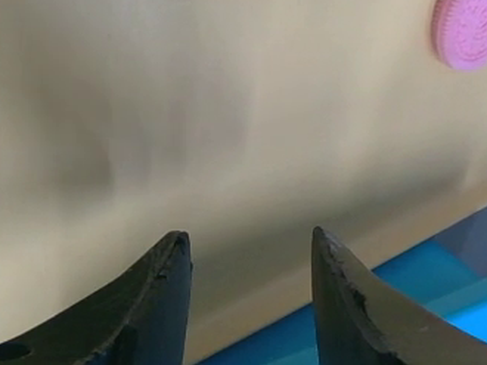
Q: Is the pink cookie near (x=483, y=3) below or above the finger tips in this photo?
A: Above.
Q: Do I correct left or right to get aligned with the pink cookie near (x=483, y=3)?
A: Right.
